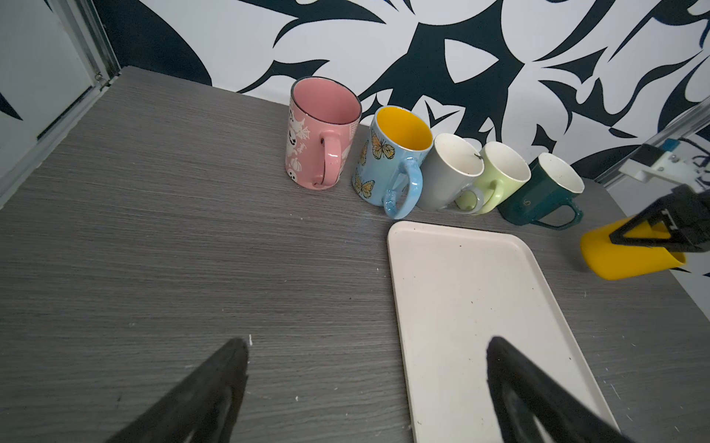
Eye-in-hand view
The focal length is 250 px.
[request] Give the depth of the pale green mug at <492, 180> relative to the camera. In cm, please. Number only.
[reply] 37.6
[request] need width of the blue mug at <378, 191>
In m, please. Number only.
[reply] 0.085
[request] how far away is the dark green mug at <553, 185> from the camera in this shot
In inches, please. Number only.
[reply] 15.3
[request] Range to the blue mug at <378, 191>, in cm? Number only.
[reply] 35.4
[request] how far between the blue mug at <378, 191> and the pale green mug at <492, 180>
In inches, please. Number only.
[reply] 6.9
